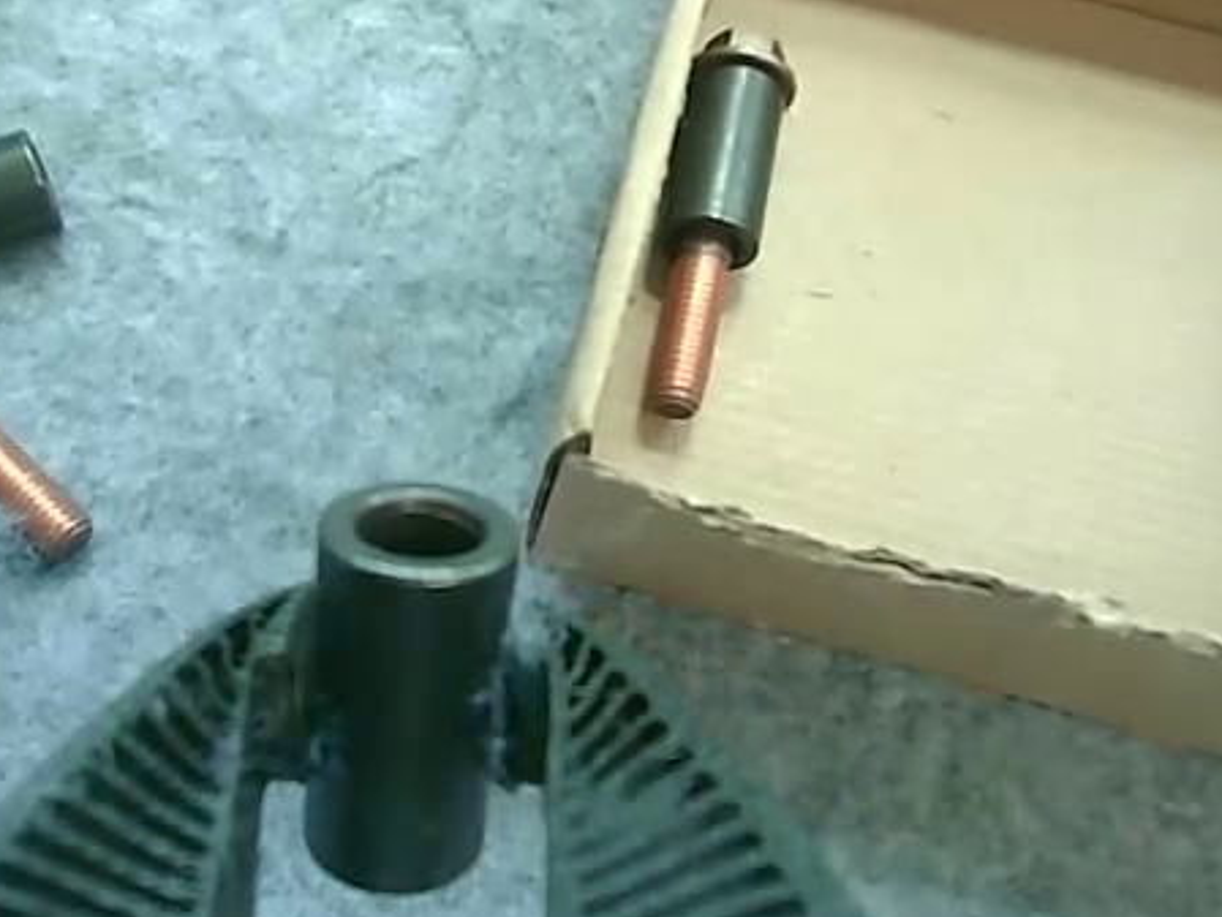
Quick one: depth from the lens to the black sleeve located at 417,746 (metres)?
0.12 m
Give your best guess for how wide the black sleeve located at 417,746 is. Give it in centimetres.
2 cm
